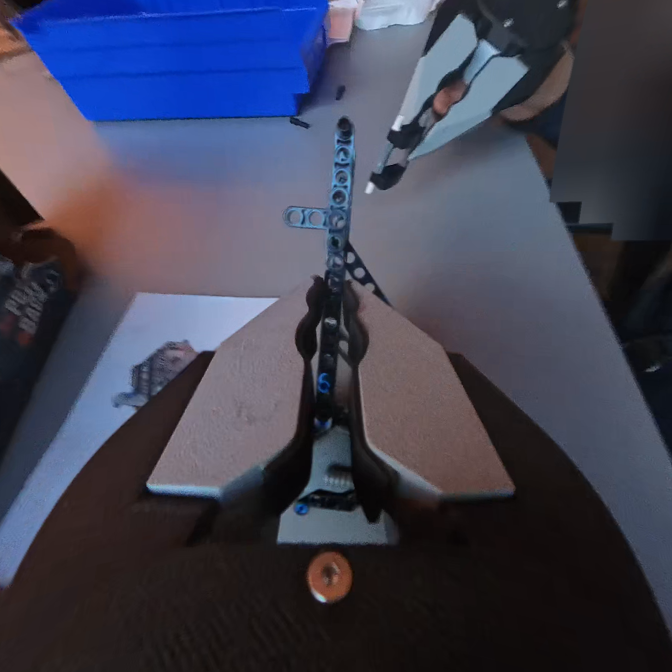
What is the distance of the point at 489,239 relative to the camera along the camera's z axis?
292 millimetres

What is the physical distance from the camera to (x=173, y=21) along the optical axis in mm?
335

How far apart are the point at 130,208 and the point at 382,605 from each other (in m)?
0.390

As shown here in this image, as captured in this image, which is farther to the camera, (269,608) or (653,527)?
(653,527)

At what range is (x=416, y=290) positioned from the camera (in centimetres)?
27.0

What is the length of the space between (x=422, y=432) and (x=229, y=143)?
1.362 ft

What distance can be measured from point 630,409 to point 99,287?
0.372 m

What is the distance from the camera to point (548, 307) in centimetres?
25.4

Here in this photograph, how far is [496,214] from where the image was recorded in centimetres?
30.6

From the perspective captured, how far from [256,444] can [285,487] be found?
1.0 cm

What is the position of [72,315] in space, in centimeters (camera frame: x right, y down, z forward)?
(-20.0, -1.7, 28.0)

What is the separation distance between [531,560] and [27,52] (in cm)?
90.9

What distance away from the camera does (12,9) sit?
7.885 feet

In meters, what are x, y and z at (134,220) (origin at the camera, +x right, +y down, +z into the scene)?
(-0.185, -0.107, 0.335)

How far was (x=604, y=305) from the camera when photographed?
40.4cm

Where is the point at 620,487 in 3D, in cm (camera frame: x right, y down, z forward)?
(14.4, 7.6, 19.5)

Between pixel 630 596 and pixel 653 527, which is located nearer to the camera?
pixel 630 596

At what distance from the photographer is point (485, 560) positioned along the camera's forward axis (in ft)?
0.176

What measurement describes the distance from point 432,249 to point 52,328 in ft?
0.939

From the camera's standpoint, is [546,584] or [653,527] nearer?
[546,584]

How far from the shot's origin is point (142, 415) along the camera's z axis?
7.9 centimetres
